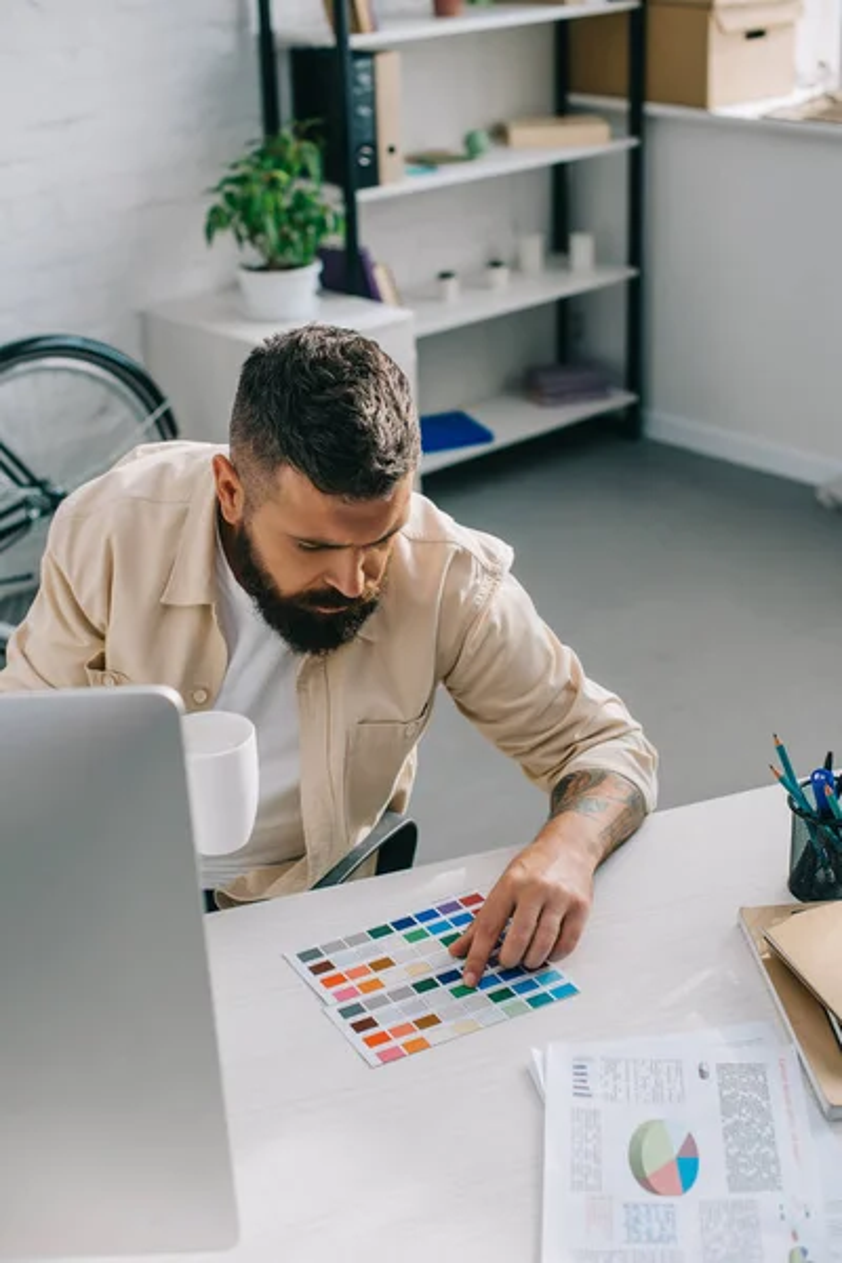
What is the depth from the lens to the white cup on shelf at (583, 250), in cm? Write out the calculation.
Opposite edges: (580, 231), (581, 273)
Actual size across the line of sight ≈ 11.2 cm
Size in the image = √((581 − 580)² + (273 − 231)²) = 42 px
Focal length ≈ 1660 px
Distance = focal length × actual size / size in the image = 1660 × 11.2 / 42 = 442.7 cm
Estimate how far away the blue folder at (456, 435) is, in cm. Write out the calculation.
Opposite edges: (420, 444), (493, 433)
Actual size across the line of sight ≈ 18.8 cm
Size in the image = √((493 − 420)² + (444 − 433)²) = 74 px
Distance = focal length × actual size / size in the image = 1660 × 18.8 / 74 = 421.7 cm
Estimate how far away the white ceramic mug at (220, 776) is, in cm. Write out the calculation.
Opposite edges: (217, 711), (231, 854)
Actual size across the line of sight ≈ 11.1 cm
Size in the image = √((231 − 217)² + (854 − 711)²) = 144 px
Distance = focal length × actual size / size in the image = 1660 × 11.1 / 144 = 128.0 cm
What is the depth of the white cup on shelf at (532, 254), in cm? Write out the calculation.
Opposite edges: (530, 233), (530, 275)
Actual size across the line of sight ≈ 11.3 cm
Size in the image = 275 − 233 = 42 px
Distance = focal length × actual size / size in the image = 1660 × 11.3 / 42 = 446.6 cm
